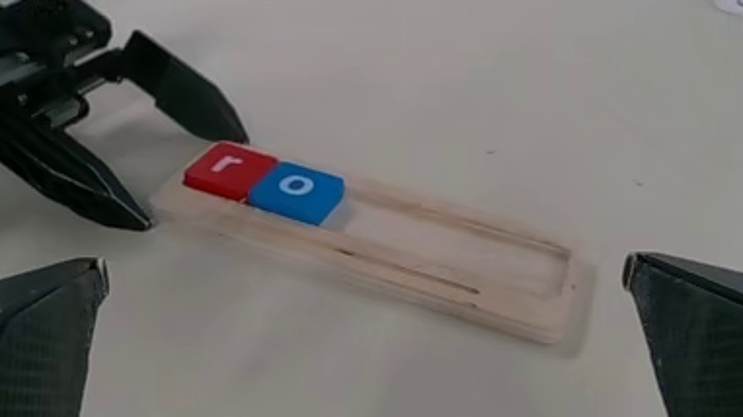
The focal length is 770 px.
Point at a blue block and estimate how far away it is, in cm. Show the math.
Location: (297, 193)
Opposite edges: (260, 181), (337, 204)
Apparent span = √((337 - 260)² + (204 - 181)²) = 80 px
Real span ≈ 3.5 cm
Distance = focal length × real span / apparent span = 770 × 3.5 / 80 = 33.7 cm
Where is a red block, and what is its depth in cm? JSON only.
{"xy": [229, 170], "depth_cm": 34.8}
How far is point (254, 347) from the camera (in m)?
0.280
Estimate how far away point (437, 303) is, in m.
0.300
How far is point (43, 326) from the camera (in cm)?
8.1
